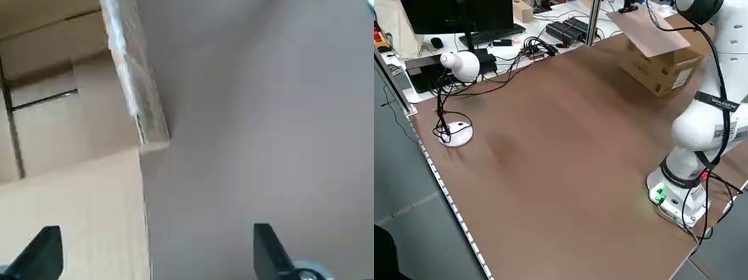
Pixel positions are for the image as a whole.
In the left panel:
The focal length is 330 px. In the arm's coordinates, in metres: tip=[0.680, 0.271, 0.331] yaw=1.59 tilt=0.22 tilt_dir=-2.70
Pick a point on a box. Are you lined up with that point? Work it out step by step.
Box: pixel (35, 102)
Going straight down, the gripper lands at: (194, 168)
Gap right in the image: about -0.241 m
Gap up in the image: about 0.100 m
Image right, in the arm's axes = (cos(yaw), sin(yaw)) = (cos(1.59), sin(1.59)) = (-0.019, 1.000)
Image up, in the arm's axes = (-sin(yaw), cos(yaw)) = (-1.000, -0.019)
Move = gap right * image right + gap up * image up = -0.241 * (-0.019, 1.000) + 0.100 * (-1.000, -0.019) = (-0.095, -0.243) m
Target = tip + move = (0.680, 0.271) + (-0.095, -0.243) = (0.585, 0.028) m
Length of the move = sqrt((-0.095)^2 + (-0.243)^2) = 0.261 m
Lined up (within 0.02 m)? 0.261 >= 0.02, so no
